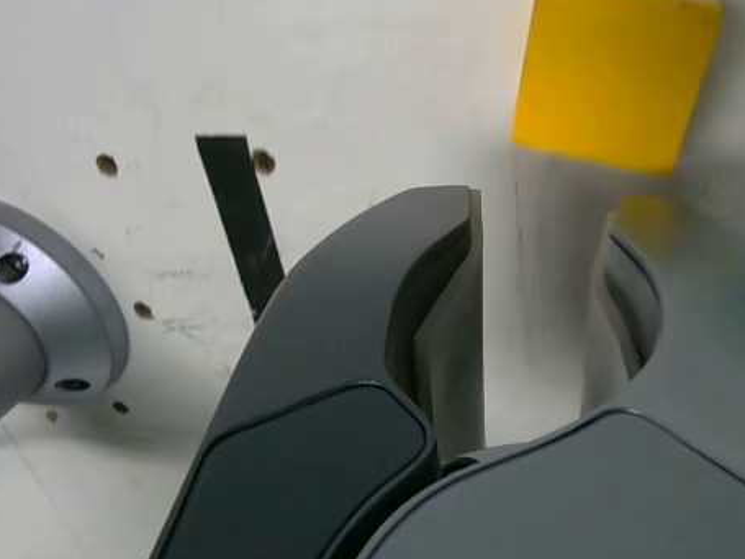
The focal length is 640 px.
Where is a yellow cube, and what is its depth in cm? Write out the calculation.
Location: (621, 36)
Opposite edges: (527, 45), (700, 82)
Span in pixels = sqrt((700 - 527)^2 + (82 - 45)^2) = 177 px
Actual span: about 3.9 cm
Distance from the camera = focal length * actual span / span in pixels = 640 * 3.9 / 177 = 14.1 cm
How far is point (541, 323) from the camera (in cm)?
23.6
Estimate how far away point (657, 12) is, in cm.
13.6
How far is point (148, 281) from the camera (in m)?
0.264
